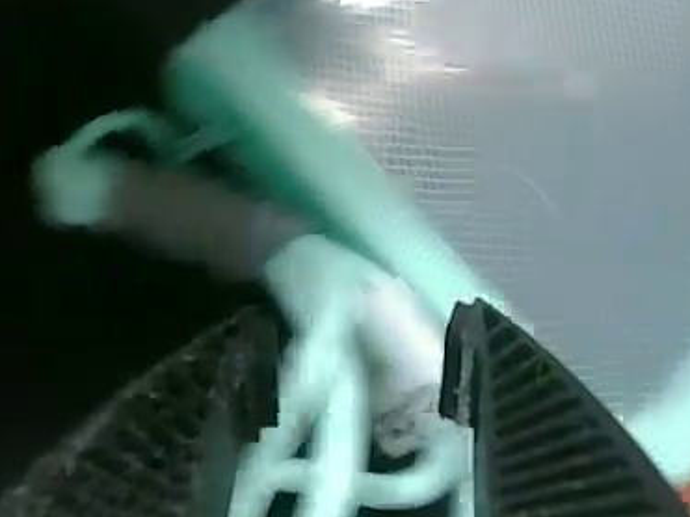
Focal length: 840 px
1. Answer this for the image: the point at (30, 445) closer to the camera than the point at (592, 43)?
yep
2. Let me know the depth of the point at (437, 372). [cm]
15.5 cm
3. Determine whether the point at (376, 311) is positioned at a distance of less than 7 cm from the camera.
nope
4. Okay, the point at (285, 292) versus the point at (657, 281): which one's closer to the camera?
the point at (285, 292)
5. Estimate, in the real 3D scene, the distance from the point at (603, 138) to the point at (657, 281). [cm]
3.4 cm
